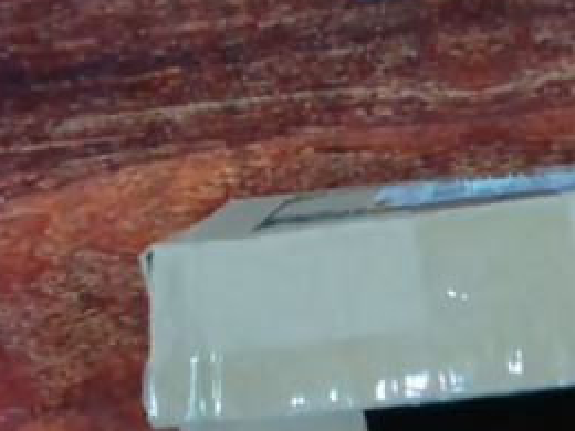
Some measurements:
How far from the camera would you say pixel (63,191) is?
Answer: ~18.2 inches.
what depth is pixel (317,12) at
Answer: ~17.5 inches.
Out of pixel (281,255) and pixel (228,135), which one is the farther away?
Answer: Pixel (228,135).
How far back from the lens is pixel (503,104)?
Answer: ~17.1 inches.
Which is nearer in depth, pixel (151,228) or pixel (332,308)?
Answer: Pixel (332,308).
How far is it from pixel (63,191) over to pixel (332,308)?
Answer: ~8.6 inches.
I'd like to know the distance between pixel (228,135) and pixel (151,228).
Answer: ~2.1 inches.
